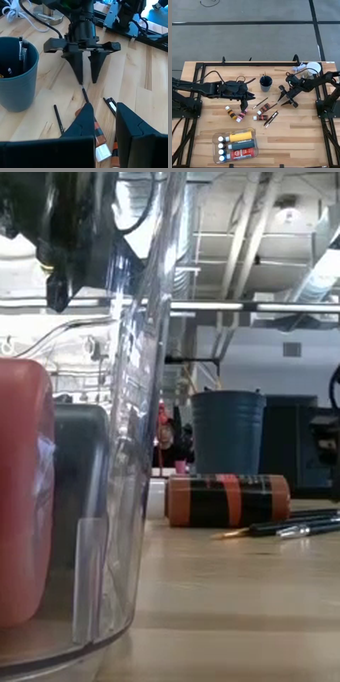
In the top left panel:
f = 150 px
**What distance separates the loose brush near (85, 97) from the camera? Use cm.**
34.6 cm.

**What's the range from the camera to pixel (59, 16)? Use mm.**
506 mm.

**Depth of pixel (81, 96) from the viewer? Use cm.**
34.8 cm.

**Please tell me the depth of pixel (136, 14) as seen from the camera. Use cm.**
59.1 cm.

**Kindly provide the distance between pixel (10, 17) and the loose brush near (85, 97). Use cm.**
32.9 cm.

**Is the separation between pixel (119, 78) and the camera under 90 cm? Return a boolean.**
True

